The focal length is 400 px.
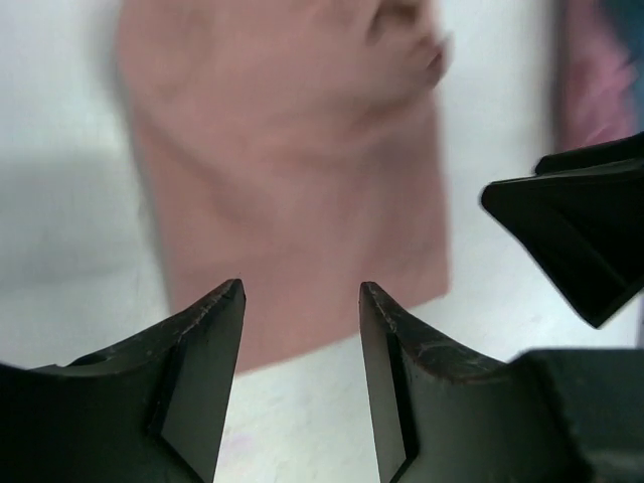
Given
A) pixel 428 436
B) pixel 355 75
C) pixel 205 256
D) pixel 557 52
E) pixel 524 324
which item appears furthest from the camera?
pixel 524 324

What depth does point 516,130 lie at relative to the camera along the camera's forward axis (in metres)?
0.338

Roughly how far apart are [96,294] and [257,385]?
0.377ft

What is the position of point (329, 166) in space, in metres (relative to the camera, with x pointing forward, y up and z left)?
(0.256, 0.051, -0.010)

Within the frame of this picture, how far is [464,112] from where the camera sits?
1.000 ft

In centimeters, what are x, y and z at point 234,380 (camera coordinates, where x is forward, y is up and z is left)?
(25.0, -8.6, 5.0)

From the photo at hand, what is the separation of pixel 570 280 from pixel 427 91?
0.172 m

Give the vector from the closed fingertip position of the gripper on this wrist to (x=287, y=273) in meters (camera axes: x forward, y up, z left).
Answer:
(0.105, -0.001, 0.012)

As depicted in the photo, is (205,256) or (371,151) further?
(371,151)

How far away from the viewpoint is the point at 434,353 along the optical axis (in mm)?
79

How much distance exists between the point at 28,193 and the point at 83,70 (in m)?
0.063

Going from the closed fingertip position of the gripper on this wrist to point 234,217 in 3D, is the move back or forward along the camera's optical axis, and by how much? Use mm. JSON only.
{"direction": "forward", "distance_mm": 82}

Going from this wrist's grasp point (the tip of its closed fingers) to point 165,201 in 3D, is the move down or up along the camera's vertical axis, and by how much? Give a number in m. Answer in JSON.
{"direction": "up", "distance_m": 0.040}

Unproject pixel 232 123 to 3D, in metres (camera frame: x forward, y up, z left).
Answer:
(0.222, 0.069, 0.046)

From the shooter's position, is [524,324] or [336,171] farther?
[524,324]

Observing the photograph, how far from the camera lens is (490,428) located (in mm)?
46

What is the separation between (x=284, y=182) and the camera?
243mm

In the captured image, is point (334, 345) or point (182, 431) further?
point (334, 345)

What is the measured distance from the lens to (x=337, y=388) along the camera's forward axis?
292 millimetres

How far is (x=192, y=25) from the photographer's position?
20.3 cm

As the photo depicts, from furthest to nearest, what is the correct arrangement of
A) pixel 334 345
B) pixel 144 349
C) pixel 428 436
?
pixel 334 345, pixel 144 349, pixel 428 436

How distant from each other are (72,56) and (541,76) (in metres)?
0.355

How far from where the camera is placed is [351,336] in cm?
29.0

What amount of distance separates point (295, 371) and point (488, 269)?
0.653 feet

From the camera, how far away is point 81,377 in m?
0.050

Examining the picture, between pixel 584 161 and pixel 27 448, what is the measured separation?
24.5 centimetres

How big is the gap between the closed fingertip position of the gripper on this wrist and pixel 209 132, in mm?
116
